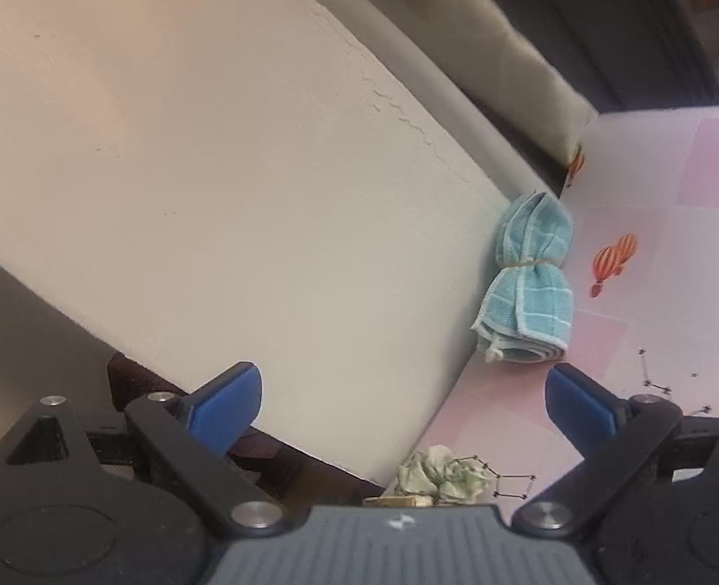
- range to the surface at column 541, row 447 (centimeters): 36.5
- the surface at column 203, row 182 observed depth (centimeters): 33.1
- distance camera to the surface at column 55, row 37 (centimeters): 25.4
- the surface at column 188, row 470 or the surface at column 497, row 42 in front: surface at column 188, row 470
- measured depth of the surface at column 224, row 148 (centimeters): 33.2
- distance from the surface at column 205, row 233 to the surface at column 224, row 148 (centimeters): 6.2
- the surface at column 205, row 233 depth (from camera) (centimeters): 34.0
